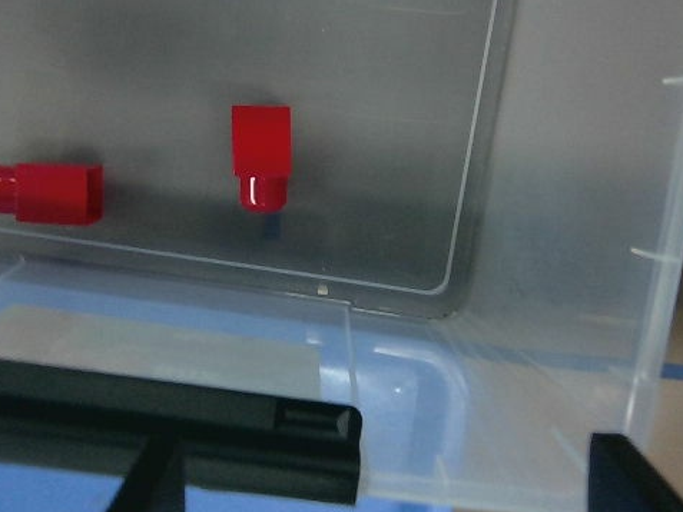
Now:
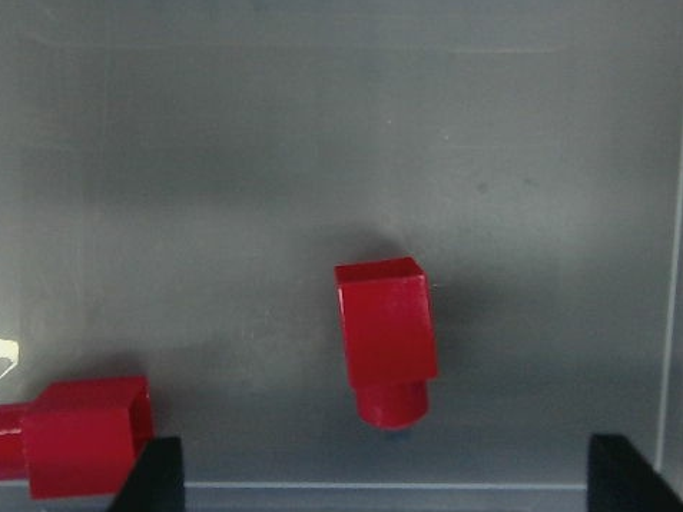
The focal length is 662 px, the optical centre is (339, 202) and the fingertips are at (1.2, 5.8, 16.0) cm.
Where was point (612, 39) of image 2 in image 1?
out of view
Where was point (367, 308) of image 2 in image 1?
[250, 124]
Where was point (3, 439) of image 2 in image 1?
[2, 184]
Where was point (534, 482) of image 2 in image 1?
[361, 280]
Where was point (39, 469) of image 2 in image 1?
[23, 204]
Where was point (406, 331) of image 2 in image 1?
[274, 141]
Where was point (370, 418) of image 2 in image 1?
[246, 201]
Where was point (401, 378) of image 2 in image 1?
[268, 173]
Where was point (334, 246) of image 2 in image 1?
[237, 98]
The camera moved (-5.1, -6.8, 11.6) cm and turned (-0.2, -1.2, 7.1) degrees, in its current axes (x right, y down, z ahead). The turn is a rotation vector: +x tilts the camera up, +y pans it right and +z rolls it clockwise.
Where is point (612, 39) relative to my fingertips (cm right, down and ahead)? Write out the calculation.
Match in image 1: out of view, so can't triangulate
Depth by eye ≈ 24.1 cm
Right of the camera = (x − centre x) × depth ÷ focal length = (612 − 339) × 24.1 ÷ 662 = 9.9 cm
Down from the camera = (y − centre y) × depth ÷ focal length = (39 − 202) × 24.1 ÷ 662 = -5.9 cm
From the fingertips = (right, down, depth) − fingertips = (9.9, -5.9, 24.1) − (1.2, 5.8, 16.0) = (8.7, -11.7, 8.1) cm
Between the fingers? no
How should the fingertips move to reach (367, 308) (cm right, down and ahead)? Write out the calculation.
Match in image 1: (250, 124)
Lens distortion: small
Without the rotation = (250, 124) rotated by (0.2, 1.2, -7.1) degrees = (255, 133)
Parallax in y = 133 − 308 = -175 px
Pixels from centre = 133 − 202 = -69 px
Depth = (focal length × move down − pixels from centre × move ahead) ÷ parallax = (662 × (-6.8) − (-69) × 11.6) ÷ (-175) = (-4501.6 − (-800.4)) ÷ (-175) = -3701.2 ÷ (-175) = 21.1 cm
Right of the camera = (x − centre x) × depth ÷ focal length = (367 − 339) × 21.1 ÷ 662 = 0.9 cm
Down from the camera = (y − centre y) × depth ÷ focal length = (308 − 202) × 21.1 ÷ 662 = 3.4 cm
From the fingertips = (right, down, depth) − fingertips = (0.9, 3.4, 21.1) − (1.2, 5.8, 16.0) = (-0.3, -2.4, 5.1) cm
Between the fingers? no
